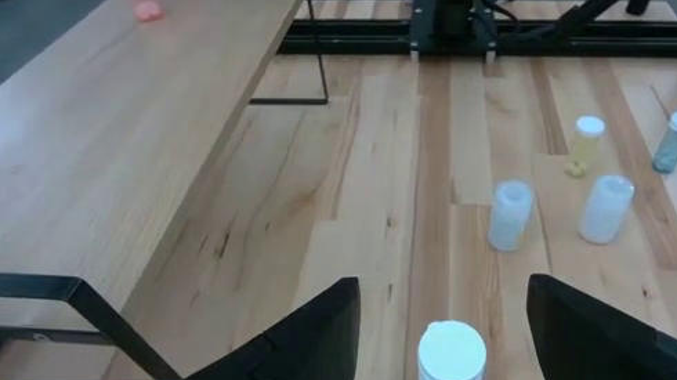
### Checking alignment with the yellowish-capped small bottle near column 589, row 125: does the arm go left or right?
right

### need to line up on the white bottle near column 451, row 353, how much each way
Measure in centimetres.
right by 1.7 centimetres; down by 10.5 centimetres

### Along the approach direction, how far is the white bottle near column 451, row 353 past the fingertips? Measure in centimetres.
approx. 11.9 centimetres

### Along the approach direction, how far is the yellowish-capped small bottle near column 589, row 125 past the fingertips? Measure in centimetres.
approx. 34.0 centimetres

